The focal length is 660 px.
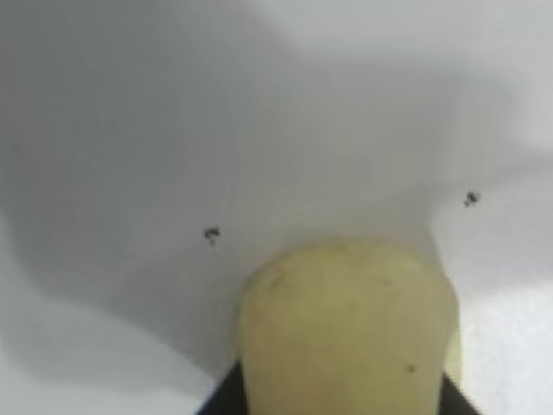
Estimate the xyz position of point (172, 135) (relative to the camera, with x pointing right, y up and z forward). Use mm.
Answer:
(-19, 13, 124)

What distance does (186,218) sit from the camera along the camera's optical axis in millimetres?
127

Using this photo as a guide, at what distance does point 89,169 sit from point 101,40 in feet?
0.076

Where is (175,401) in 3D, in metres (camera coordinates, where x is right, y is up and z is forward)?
(-0.020, -0.040, 0.137)

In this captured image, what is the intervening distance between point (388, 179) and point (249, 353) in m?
0.042

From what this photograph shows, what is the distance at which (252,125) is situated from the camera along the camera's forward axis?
122 millimetres

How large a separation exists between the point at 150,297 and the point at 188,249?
1.3cm

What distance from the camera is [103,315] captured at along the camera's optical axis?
13.3cm

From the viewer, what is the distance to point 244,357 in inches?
4.23

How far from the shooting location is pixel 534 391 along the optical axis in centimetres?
13.2

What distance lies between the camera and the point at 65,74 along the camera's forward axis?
0.122m

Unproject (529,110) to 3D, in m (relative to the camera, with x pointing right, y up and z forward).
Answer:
(0.046, 0.018, 0.118)

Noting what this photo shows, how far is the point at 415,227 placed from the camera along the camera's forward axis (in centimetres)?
12.4

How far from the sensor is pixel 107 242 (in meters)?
0.129

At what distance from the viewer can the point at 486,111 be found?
119 millimetres

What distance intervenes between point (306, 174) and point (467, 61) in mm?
36

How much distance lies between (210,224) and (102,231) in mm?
20

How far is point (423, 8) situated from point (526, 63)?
0.021 metres
